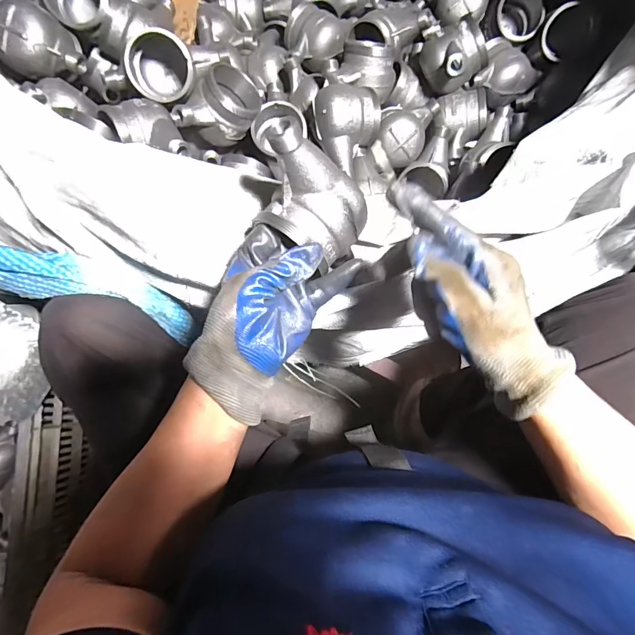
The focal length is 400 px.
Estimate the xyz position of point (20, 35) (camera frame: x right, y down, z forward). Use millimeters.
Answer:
(-349, -331, 474)

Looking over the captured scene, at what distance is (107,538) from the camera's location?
26.8 centimetres

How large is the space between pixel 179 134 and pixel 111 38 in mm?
173

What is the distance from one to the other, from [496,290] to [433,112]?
1.505ft

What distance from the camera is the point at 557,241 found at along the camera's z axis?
0.571m

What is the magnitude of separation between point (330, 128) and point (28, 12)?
380 millimetres

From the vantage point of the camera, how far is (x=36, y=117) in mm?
390

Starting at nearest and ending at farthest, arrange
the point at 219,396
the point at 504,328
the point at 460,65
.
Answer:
the point at 504,328 < the point at 219,396 < the point at 460,65

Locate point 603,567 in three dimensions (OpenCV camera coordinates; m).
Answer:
(0.150, 0.131, 0.210)

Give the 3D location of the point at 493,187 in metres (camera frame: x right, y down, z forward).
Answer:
(0.205, -0.151, 0.472)

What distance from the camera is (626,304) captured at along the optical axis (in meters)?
0.323

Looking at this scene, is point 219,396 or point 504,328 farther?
point 219,396

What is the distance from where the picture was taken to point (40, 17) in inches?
19.05

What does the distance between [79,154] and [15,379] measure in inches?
12.55

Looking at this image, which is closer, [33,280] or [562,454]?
[562,454]

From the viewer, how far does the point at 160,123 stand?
1.642 feet

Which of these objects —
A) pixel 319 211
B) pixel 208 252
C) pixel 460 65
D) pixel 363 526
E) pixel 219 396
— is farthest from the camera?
pixel 460 65

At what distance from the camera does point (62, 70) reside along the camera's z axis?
1.705 feet

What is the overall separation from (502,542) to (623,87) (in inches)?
18.53

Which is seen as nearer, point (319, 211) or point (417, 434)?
point (319, 211)

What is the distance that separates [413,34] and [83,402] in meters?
0.674

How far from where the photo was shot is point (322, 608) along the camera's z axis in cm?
16.6

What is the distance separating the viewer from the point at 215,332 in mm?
293
